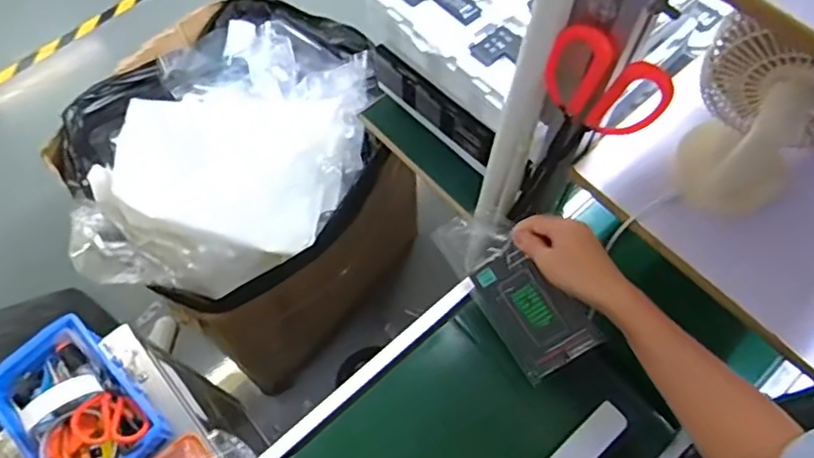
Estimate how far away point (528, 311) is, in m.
0.650
